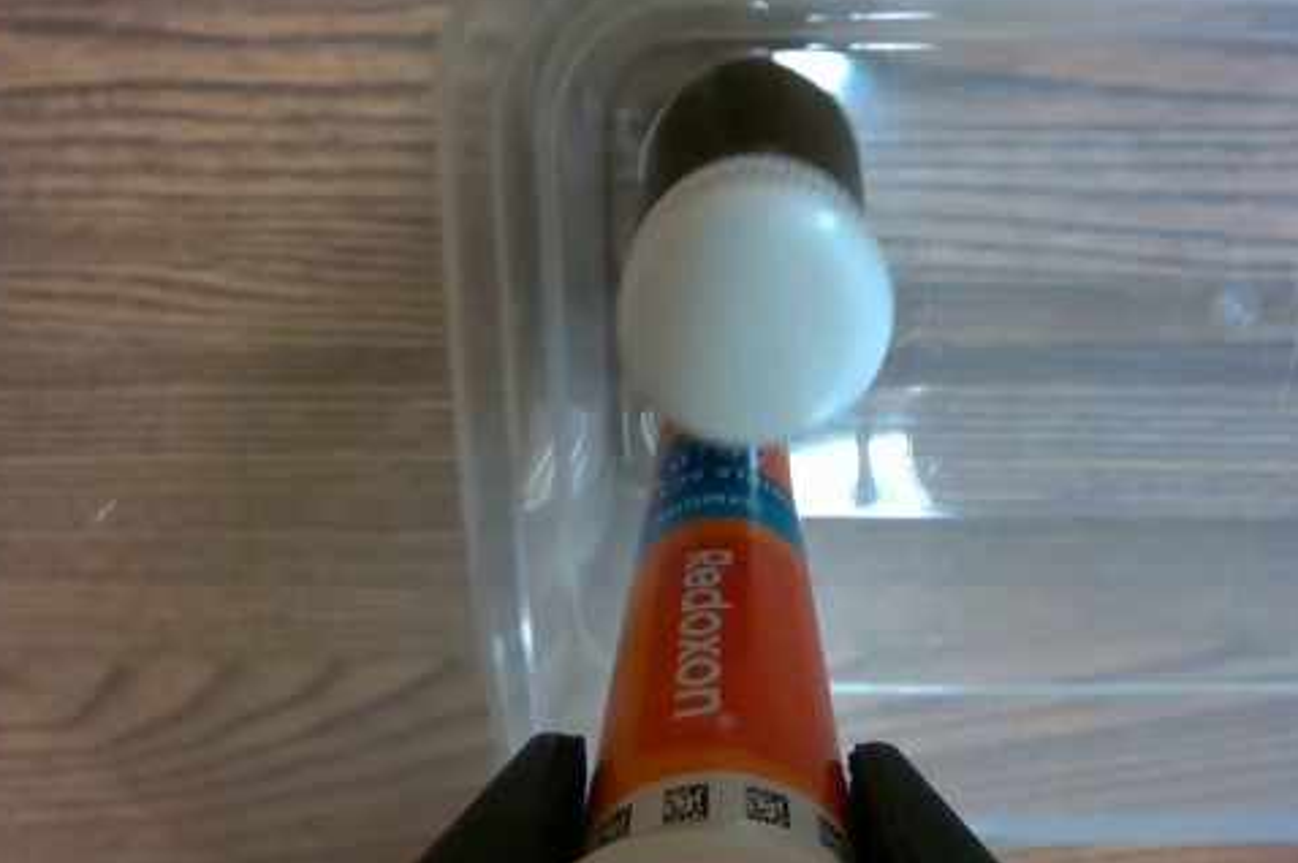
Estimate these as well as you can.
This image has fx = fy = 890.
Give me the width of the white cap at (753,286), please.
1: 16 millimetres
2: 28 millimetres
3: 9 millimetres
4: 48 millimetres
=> 2: 28 millimetres
